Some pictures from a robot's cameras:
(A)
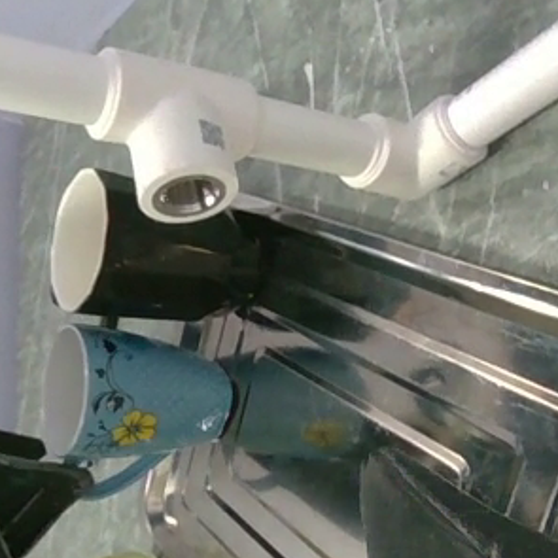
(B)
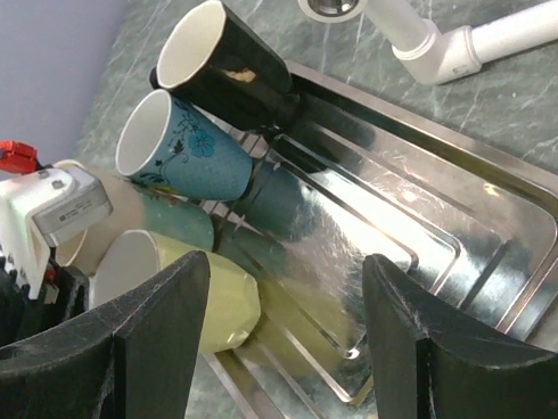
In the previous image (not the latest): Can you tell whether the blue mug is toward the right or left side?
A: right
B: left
B
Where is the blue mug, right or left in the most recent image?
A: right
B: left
B
